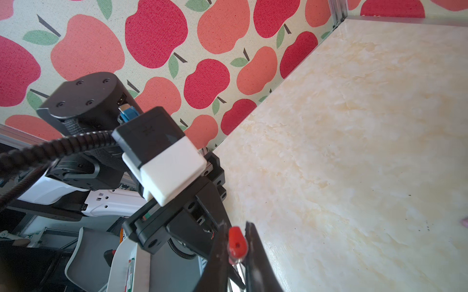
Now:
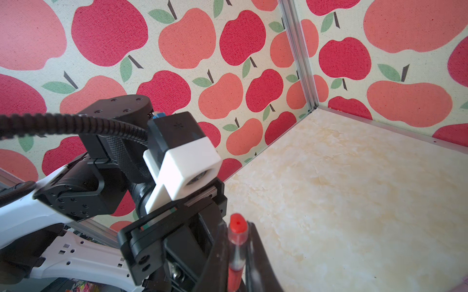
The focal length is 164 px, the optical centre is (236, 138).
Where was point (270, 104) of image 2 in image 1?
[284, 23]
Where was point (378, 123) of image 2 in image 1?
[433, 20]
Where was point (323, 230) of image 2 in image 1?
[350, 156]
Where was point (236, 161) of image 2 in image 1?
[249, 101]
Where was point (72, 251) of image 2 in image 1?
[107, 197]
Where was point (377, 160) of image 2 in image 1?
[427, 69]
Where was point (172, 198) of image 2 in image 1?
moved
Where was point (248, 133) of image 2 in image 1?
[261, 66]
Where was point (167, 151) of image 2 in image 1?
moved
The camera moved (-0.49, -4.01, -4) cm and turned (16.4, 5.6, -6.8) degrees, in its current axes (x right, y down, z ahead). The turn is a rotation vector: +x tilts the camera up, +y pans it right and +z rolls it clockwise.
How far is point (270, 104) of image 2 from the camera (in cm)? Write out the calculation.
Match in image 1: (284, 23)
Lens distortion: small, but non-square pixels can throw off triangulation
Depth ≈ 72.1 cm
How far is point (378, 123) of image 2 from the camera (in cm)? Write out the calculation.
Match in image 1: (433, 20)
Lens distortion: small, but non-square pixels can throw off triangulation
Depth ≈ 54.1 cm
